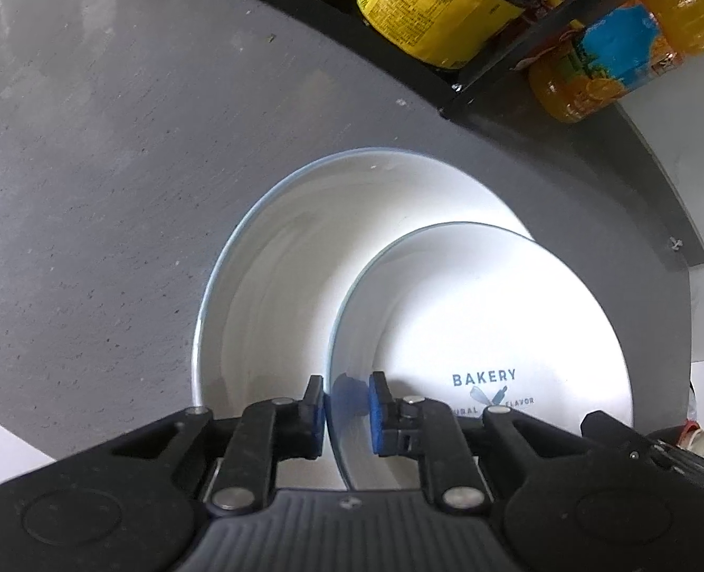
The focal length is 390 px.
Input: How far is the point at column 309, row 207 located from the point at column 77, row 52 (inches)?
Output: As the crow flies, the point at column 309, row 207 to the point at column 77, row 52 is 7.3 in.
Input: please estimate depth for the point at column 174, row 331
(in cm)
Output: The camera sees the point at column 174, row 331 at a depth of 16.6 cm.
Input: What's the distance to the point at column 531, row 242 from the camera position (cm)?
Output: Measured from the camera, the point at column 531, row 242 is 19.2 cm away.
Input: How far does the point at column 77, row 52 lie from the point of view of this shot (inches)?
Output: The point at column 77, row 52 sits 6.4 in from the camera.
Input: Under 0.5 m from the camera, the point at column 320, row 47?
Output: yes
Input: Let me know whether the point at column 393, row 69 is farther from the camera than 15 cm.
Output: yes
